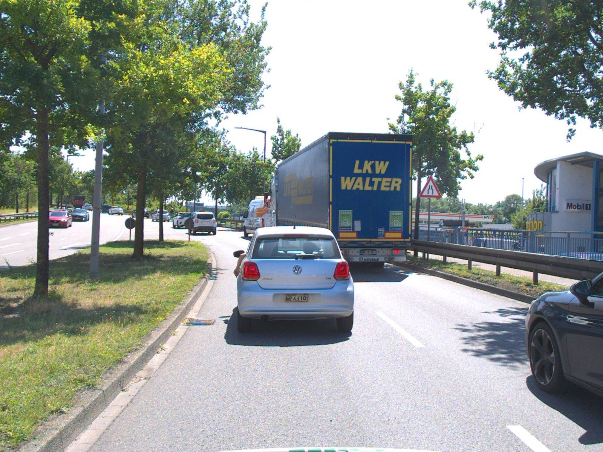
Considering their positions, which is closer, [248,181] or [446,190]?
[446,190]

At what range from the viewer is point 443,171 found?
2170 cm

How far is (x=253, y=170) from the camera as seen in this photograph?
57818 millimetres

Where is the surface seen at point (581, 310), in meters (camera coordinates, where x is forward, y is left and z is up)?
(5.16, -2.38, -0.69)

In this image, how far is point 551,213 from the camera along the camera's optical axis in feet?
114

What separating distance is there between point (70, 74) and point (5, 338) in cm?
440

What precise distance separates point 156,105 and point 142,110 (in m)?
0.40

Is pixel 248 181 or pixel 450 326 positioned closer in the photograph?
pixel 450 326

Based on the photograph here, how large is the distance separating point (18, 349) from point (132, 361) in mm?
1386

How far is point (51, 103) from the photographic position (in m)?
8.72

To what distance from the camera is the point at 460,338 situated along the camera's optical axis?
8278mm

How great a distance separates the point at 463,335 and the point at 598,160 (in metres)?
28.4

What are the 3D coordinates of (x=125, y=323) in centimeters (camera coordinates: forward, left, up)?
(795, 229, -121)

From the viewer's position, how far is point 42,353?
20.8 ft

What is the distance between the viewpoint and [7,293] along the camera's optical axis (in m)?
11.7

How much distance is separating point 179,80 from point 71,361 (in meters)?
5.81

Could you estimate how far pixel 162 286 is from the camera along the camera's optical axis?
1297 centimetres

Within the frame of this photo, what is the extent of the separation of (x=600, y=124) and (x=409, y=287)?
529 centimetres

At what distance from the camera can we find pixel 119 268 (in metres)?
17.2

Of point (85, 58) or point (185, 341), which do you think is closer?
point (185, 341)

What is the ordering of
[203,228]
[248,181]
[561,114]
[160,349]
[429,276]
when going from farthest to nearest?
[248,181]
[203,228]
[429,276]
[561,114]
[160,349]

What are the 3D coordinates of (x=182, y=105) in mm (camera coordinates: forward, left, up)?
(10839, 2111, 2054)

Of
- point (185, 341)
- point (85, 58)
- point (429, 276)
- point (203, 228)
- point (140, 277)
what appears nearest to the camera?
point (185, 341)
